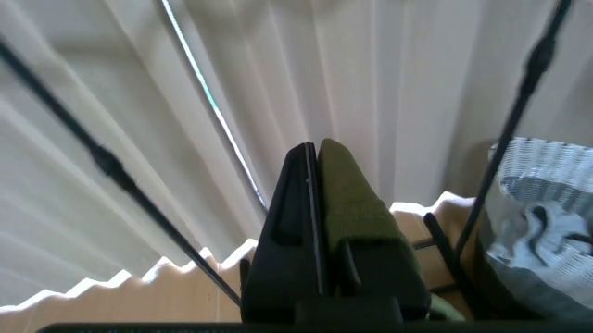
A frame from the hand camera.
From where this photo was taken, how far away is pixel (24, 292)? approx. 125.6 centimeters
Checking: how far is pixel (496, 269) from pixel (24, 292)? approx. 172.8 centimeters
Estimate how far pixel (571, 240) lies from pixel (512, 117) in the physical scene. approx. 25.8 centimeters
At what distance from the camera does pixel (85, 247) appear? approx. 104.2 centimeters
Depth estimate for pixel (512, 117), please. approx. 56.6 centimeters
Which is farther away in this picture, pixel (571, 240) or pixel (496, 269)? pixel (496, 269)
In this image, is pixel (226, 312) over 230 centimeters away from the camera? no
